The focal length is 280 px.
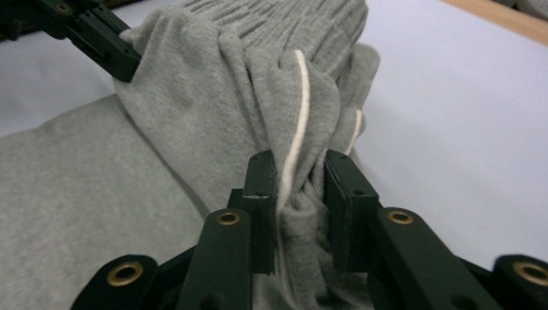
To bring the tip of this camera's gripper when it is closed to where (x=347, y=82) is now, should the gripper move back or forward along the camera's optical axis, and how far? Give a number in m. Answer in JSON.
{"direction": "forward", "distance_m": 0.034}

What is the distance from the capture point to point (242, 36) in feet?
0.515

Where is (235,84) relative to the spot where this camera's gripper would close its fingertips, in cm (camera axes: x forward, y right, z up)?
(2.4, -2.7, 4.3)

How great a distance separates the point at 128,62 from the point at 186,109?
5.2 cm

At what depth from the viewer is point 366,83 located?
5.63 inches

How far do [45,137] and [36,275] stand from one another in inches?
4.12

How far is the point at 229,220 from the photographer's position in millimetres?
72

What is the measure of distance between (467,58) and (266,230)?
0.282 meters

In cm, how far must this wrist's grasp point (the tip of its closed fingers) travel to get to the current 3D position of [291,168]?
1.9

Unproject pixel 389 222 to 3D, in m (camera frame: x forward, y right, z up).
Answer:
(0.068, 0.028, -0.016)

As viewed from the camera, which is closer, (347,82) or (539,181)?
(347,82)

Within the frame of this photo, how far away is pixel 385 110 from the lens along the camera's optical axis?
222 mm

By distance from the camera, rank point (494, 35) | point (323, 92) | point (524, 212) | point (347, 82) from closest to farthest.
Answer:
point (323, 92) < point (347, 82) < point (524, 212) < point (494, 35)

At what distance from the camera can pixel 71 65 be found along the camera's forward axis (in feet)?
0.842

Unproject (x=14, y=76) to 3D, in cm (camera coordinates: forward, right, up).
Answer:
(24.7, -22.9, 7.0)

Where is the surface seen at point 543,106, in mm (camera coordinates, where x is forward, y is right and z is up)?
(223, 216, 39)

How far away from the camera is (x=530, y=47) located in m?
0.269

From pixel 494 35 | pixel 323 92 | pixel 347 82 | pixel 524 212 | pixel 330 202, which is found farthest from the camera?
pixel 494 35

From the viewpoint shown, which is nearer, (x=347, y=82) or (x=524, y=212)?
(x=347, y=82)

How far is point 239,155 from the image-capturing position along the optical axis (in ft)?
0.405

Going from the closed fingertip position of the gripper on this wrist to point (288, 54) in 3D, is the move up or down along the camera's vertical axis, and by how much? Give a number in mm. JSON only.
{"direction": "up", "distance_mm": 54}

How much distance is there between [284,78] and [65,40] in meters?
0.282

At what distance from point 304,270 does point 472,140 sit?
7.30 inches

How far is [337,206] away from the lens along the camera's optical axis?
0.267 feet

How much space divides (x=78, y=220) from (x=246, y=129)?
12.3 centimetres

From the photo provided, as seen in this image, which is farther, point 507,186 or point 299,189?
point 507,186

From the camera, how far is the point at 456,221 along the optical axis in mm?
167
